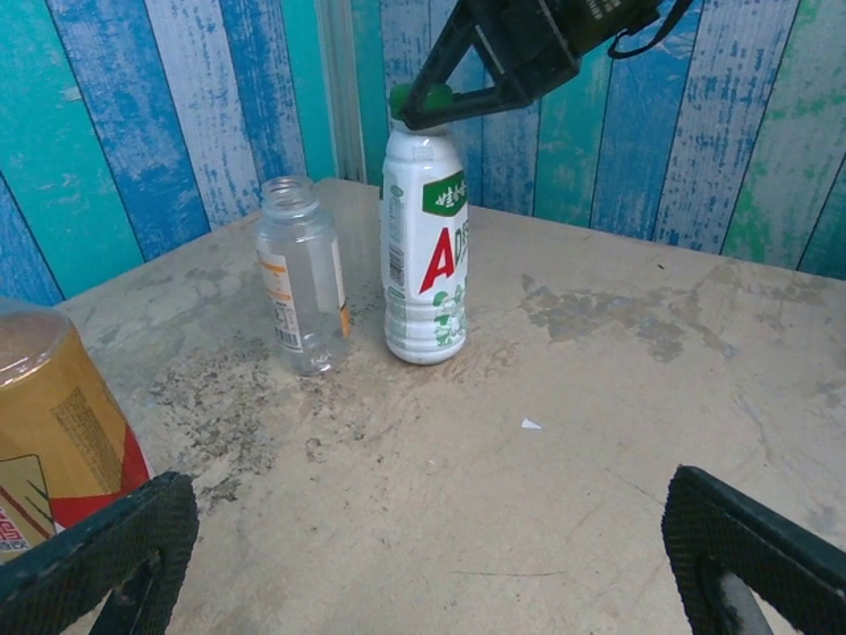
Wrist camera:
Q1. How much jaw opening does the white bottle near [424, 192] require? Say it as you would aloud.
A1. six centimetres

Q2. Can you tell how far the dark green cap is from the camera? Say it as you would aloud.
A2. thirty-two centimetres

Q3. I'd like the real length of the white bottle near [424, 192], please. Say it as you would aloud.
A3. seventeen centimetres

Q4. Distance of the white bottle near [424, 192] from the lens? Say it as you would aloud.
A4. thirty-four centimetres

